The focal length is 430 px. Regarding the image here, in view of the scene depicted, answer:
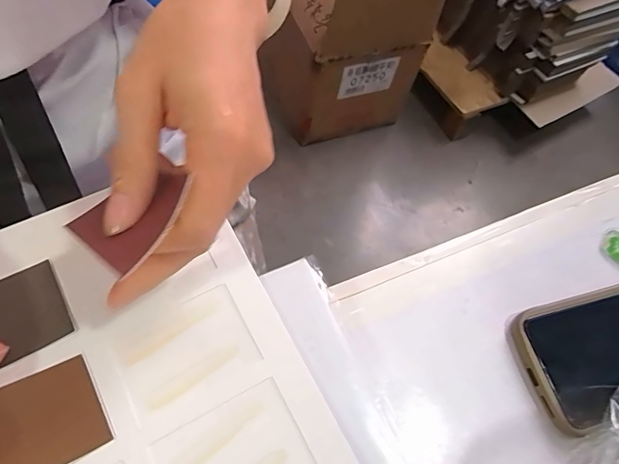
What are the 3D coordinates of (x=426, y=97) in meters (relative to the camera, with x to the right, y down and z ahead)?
(0.377, -0.434, 1.418)

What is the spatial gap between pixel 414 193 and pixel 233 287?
1112 millimetres

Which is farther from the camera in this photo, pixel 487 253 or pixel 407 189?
pixel 407 189

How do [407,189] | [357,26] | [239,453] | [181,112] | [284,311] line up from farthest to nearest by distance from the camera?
1. [407,189]
2. [357,26]
3. [284,311]
4. [239,453]
5. [181,112]

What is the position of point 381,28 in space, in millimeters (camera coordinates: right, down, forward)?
(165, -469, 1011)

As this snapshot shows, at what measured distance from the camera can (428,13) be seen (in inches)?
40.70

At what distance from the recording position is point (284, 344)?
0.239 metres

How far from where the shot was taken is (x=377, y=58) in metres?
1.090

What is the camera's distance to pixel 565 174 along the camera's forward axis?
1.314 metres

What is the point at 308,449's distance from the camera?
0.709 feet

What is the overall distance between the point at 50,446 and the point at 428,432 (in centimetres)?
19.9

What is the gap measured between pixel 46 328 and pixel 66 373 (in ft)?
0.093

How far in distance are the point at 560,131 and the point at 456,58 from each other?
39.9cm

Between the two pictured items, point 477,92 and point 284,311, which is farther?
point 477,92

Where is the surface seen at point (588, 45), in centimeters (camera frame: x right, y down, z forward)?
(77.6, -51.8, 123.7)

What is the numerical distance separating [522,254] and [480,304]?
6.2cm

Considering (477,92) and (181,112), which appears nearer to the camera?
(181,112)

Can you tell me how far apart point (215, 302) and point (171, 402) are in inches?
2.29

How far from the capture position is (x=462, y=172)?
1360 millimetres

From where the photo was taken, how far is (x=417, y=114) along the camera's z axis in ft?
4.744

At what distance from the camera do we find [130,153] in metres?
0.184

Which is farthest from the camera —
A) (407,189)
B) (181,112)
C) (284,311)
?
(407,189)

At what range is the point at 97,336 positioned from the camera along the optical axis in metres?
0.232
